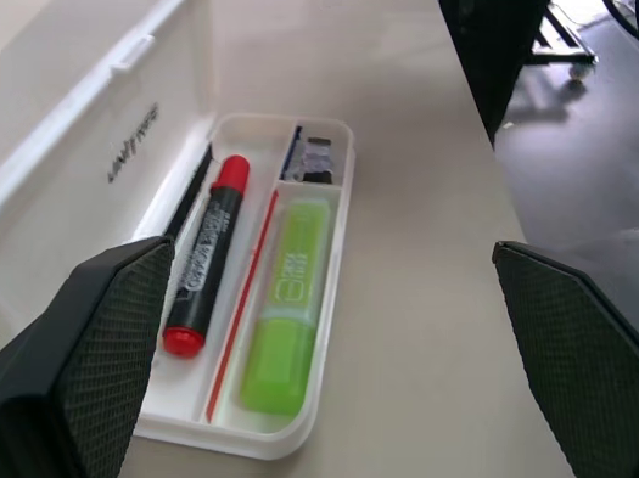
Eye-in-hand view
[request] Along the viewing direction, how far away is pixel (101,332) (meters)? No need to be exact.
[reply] 0.07m.
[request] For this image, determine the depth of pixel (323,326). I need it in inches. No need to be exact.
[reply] 8in.
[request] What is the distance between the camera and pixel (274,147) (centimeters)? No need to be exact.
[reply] 30cm.
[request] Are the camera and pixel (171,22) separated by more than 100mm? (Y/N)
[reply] Y.
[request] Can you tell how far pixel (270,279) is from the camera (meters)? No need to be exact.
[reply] 0.23m.
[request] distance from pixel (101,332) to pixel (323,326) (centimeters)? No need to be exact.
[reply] 15cm.
